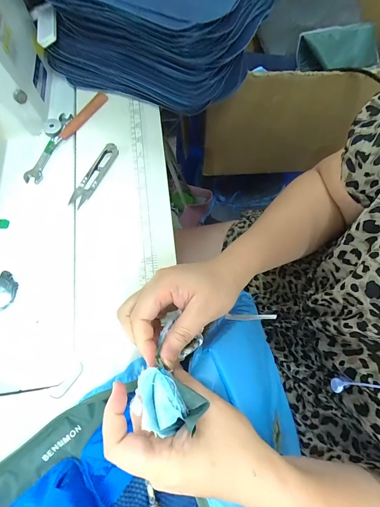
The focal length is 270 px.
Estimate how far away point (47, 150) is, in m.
0.37
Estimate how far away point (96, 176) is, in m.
0.35
